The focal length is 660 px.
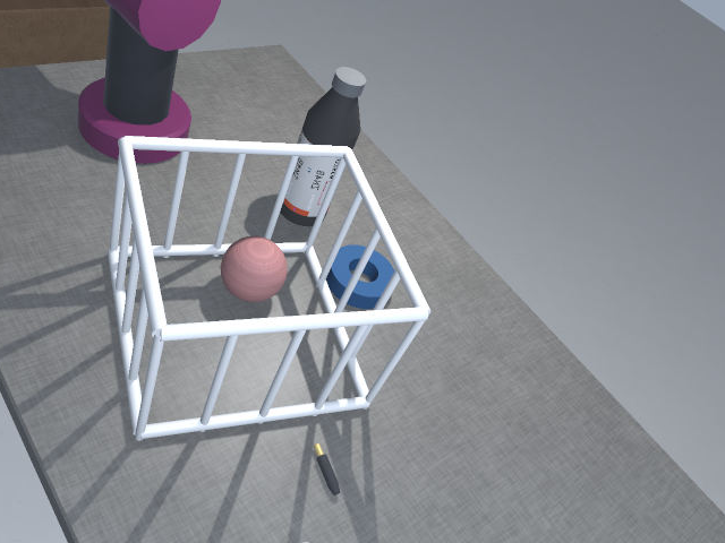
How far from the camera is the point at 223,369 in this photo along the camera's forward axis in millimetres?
455

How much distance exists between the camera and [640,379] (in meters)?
1.85

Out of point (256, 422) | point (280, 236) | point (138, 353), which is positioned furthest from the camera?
point (280, 236)

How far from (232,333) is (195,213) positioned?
11.19 inches

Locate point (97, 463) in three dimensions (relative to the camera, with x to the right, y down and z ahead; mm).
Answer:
(-192, 140, 472)

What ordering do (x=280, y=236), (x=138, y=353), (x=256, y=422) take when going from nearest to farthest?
1. (x=138, y=353)
2. (x=256, y=422)
3. (x=280, y=236)

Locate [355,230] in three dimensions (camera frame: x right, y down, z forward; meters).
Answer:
(-0.009, -0.046, 0.740)

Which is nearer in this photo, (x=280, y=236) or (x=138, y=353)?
(x=138, y=353)

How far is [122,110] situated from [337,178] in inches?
9.49

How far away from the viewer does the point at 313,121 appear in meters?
0.63

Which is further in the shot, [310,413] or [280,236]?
[280,236]

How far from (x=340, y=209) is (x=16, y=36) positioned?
108.4 centimetres

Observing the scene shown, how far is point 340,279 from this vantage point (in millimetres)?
653

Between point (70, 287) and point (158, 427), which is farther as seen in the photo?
point (70, 287)

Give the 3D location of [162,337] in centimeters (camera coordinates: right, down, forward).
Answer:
(-12.3, 4.1, 40.1)

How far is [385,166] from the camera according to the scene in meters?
0.84

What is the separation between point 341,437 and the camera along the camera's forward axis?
1.827ft

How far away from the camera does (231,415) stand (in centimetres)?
52.1

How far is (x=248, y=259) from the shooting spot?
578 millimetres

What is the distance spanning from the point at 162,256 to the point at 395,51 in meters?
2.26

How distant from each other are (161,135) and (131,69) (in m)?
0.07

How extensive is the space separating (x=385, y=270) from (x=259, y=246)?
0.500 ft

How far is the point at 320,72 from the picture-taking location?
7.779ft
